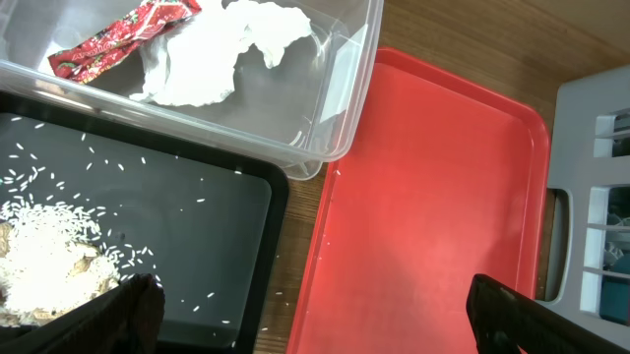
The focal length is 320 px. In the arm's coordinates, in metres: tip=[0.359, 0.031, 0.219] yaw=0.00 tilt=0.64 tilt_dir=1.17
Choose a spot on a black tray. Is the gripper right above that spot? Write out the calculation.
Black tray: at (211, 239)
Where the gripper would land: (250, 240)
Gap right in the picture ≈ -0.037 m
Gap up in the picture ≈ 0.001 m
Picture right, in the arm's axes = (cos(yaw), sin(yaw)) = (cos(0.00), sin(0.00)) = (1.000, 0.000)
Picture up, in the arm's axes = (-sin(yaw), cos(yaw)) = (0.000, 1.000)
Move = gap right · picture right + gap up · picture up = -0.037 · (1.000, 0.000) + 0.001 · (0.000, 1.000) = (-0.037, 0.001) m
New position = tip + move = (0.359, 0.031) + (-0.037, 0.001) = (0.322, 0.032) m
Distance to move = √((-0.037)² + 0.001²) = 0.037 m
Lined up (within 0.02 m)? 0.037 ≥ 0.02, so no
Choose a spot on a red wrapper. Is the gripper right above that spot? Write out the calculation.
Red wrapper: at (80, 63)
Where the gripper would land: (250, 240)
Gap right in the picture ≈ -0.147 m
Gap up in the picture ≈ 0.149 m
Picture right, in the arm's axes = (cos(yaw), sin(yaw)) = (cos(0.00), sin(0.00)) = (1.000, 0.000)
Picture up, in the arm's axes = (-sin(yaw), cos(yaw)) = (0.000, 1.000)
Move = gap right · picture right + gap up · picture up = -0.147 · (1.000, 0.000) + 0.149 · (0.000, 1.000) = (-0.147, 0.149) m
New position = tip + move = (0.359, 0.031) + (-0.147, 0.149) = (0.212, 0.180) m
Distance to move = √((-0.147)² + 0.149²) = 0.209 m
Lined up (within 0.02 m)? 0.209 ≥ 0.02, so no
